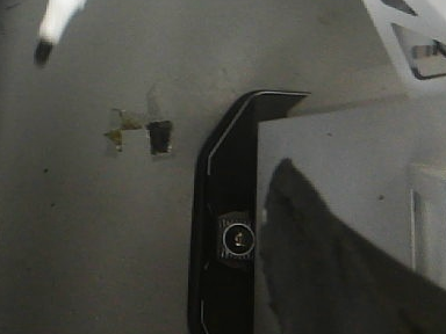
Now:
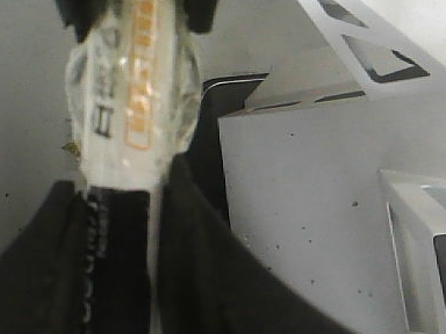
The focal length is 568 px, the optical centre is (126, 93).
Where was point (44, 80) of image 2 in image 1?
[98, 70]
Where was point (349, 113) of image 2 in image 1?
[388, 113]
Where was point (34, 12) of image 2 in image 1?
[100, 6]
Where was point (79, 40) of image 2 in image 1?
moved
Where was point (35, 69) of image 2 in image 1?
[92, 58]
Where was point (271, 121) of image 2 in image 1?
[311, 124]
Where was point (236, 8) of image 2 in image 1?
[291, 32]
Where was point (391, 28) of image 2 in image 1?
[439, 16]
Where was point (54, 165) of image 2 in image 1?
[94, 149]
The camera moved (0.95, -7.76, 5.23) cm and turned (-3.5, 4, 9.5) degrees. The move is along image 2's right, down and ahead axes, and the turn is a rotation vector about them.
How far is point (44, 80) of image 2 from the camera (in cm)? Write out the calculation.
In image 1: (98, 70)
Lens distortion: small
With the camera's turn undone = (98, 70) rotated by (3.5, -4, -9.5) degrees = (52, 43)
Parallax in y = 43 − 80 = -37 px
Pixels from centre = 43 − 93 = -50 px
Depth = (focal length × move down − pixels from centre × move ahead) / parallax = (568 × (-7.76) − (-50) × 5.23) / (-37) = (-4407.68 − (-261.5)) / (-37) = -4146.18 / (-37) = 112.1 cm
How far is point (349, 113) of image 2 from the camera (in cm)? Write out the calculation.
In image 1: (388, 113)
Lens distortion: small
With the camera's turn undone = (388, 113) rotated by (3.5, -4, -9.5) degrees = (339, 39)
Parallax in y = 39 − 113 = -74 px
Pixels from centre = 39 − 93 = -54 px
Depth = (focal length × move down − pixels from centre × move ahead) / parallax = (568 × (-7.76) − (-54) × 5.23) / (-74) = (-4407.68 − (-282.42)) / (-74) = -4125.26 / (-74) = 55.7 cm
